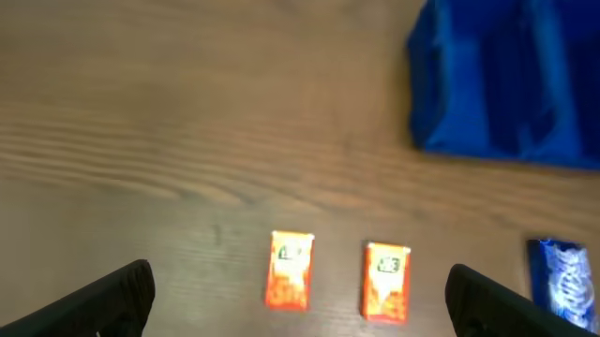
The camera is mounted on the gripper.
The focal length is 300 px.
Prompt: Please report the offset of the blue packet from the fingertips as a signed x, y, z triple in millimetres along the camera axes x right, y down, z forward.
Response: (229, 47, 163)

